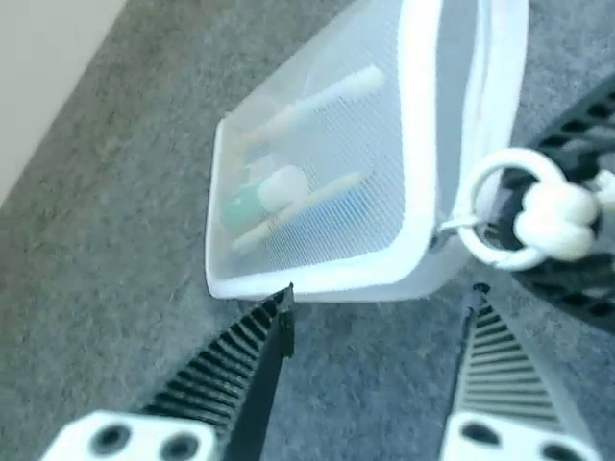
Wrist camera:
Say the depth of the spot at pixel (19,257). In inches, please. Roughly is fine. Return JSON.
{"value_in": 16}
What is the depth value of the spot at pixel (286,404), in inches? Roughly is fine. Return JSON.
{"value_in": 10}
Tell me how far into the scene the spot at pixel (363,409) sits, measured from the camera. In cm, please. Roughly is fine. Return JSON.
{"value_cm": 24}
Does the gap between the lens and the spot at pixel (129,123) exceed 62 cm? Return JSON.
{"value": false}
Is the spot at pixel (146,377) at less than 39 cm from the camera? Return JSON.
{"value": true}
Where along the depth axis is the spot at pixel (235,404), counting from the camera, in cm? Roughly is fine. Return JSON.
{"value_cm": 9}
